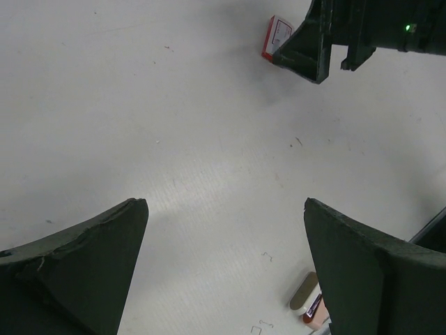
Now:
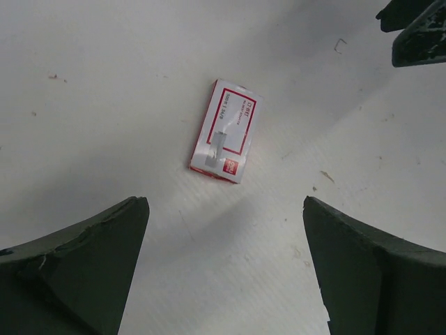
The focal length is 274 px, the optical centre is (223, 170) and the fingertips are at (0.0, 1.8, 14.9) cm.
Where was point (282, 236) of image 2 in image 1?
[270, 166]
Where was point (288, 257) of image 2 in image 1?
[271, 178]
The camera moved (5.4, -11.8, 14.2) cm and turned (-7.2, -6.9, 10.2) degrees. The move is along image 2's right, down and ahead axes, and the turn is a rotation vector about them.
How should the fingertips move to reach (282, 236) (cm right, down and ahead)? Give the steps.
In image 1: (270, 166)
Lens distortion: small
With the camera's turn undone = (270, 166) rotated by (7.2, 6.9, -10.2) degrees = (301, 119)
Shift in y = 119 - 236 = -117 px
Pixels from centre = 119 - 170 = -51 px
Depth = (focal length × move down - pixels from centre × move ahead) / shift = (274 × (-11.8) - (-51) × 14.2) / (-117) = (-3233.2 - (-724.2)) / (-117) = -2509 / (-117) = 21.4 cm
Right of the camera = (x - centre x) × depth / focal length = (282 - 223) × 21.4 / 274 = 4.6 cm
Down from the camera = (y - centre y) × depth / focal length = (236 - 170) × 21.4 / 274 = 5.2 cm
From the fingertips = (right, down, depth) - fingertips = (4.6, 5.2, 21.4) - (0.0, 1.8, 14.9) = (4.6, 3.4, 6.5) cm
Would the fingertips close on that exact spot? no
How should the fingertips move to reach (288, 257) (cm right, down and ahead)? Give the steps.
In image 1: (271, 178)
Lens distortion: small
With the camera's turn undone = (271, 178) rotated by (7.2, 6.9, -10.2) degrees = (304, 131)
Shift in y = 131 - 257 = -126 px
Pixels from centre = 131 - 170 = -39 px
Depth = (focal length × move down - pixels from centre × move ahead) / shift = (274 × (-11.8) - (-39) × 14.2) / (-126) = (-3233.2 - (-553.8)) / (-126) = -2679.4 / (-126) = 21.3 cm
Right of the camera = (x - centre x) × depth / focal length = (288 - 223) × 21.3 / 274 = 5.1 cm
Down from the camera = (y - centre y) × depth / focal length = (257 - 170) × 21.3 / 274 = 6.8 cm
From the fingertips = (right, down, depth) - fingertips = (5.1, 6.8, 21.3) - (0.0, 1.8, 14.9) = (5.1, 5.0, 6.4) cm
Would the fingertips close on that exact spot? no
